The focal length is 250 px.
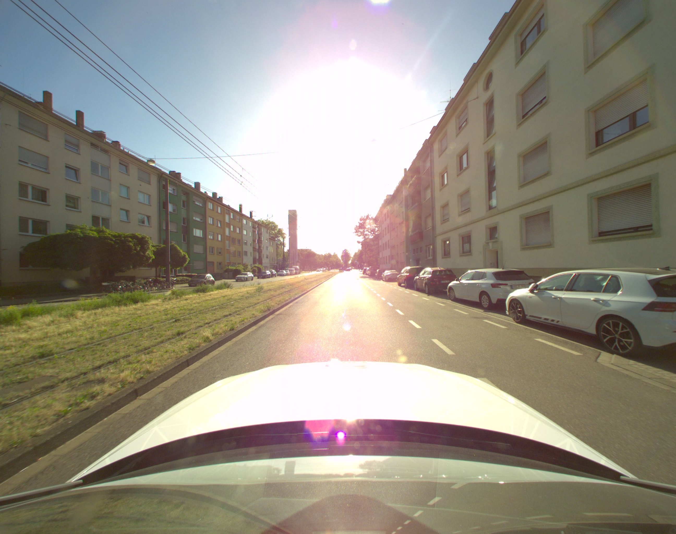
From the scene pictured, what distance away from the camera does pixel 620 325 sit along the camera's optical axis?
4264 millimetres

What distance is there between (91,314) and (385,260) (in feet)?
170

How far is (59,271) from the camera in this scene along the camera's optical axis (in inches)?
904

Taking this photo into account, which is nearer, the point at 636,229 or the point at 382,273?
the point at 636,229

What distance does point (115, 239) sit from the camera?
2210 cm

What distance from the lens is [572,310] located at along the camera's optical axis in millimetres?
5164

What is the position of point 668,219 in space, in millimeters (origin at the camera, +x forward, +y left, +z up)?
(7032, -9069, 1250)

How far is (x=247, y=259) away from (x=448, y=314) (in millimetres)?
64885

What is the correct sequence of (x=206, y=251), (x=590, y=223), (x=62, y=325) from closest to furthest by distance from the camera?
(x=62, y=325), (x=590, y=223), (x=206, y=251)

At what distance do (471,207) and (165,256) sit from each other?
31783mm

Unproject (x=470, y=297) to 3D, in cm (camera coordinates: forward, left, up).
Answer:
(1017, -514, -128)

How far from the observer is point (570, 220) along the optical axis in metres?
10.1

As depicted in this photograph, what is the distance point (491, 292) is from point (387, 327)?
4551 mm

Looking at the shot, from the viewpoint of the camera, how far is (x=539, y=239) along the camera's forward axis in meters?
12.0

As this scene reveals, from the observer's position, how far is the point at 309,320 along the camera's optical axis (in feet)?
26.4

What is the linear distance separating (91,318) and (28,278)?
21170 millimetres

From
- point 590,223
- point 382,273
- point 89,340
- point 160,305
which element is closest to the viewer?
point 89,340

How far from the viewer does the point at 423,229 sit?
2852 centimetres

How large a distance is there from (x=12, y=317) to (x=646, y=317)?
46.2 feet

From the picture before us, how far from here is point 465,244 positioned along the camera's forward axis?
64.3 ft

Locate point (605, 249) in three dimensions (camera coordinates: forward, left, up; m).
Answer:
(8.74, -9.10, 0.56)

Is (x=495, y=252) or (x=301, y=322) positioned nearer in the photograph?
(x=301, y=322)

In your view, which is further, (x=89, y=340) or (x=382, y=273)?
(x=382, y=273)
